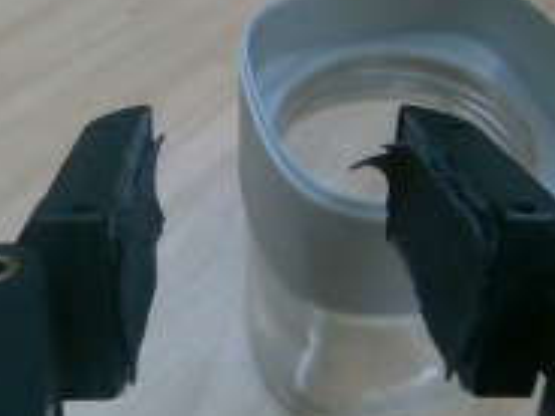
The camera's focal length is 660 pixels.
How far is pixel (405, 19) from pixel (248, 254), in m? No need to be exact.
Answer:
0.10
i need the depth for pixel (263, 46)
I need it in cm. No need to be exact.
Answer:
17
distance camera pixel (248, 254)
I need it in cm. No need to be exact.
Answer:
24
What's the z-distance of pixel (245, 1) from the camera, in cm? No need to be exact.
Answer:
34
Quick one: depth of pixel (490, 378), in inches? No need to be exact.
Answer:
3
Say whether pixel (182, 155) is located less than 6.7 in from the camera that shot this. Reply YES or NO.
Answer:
NO.
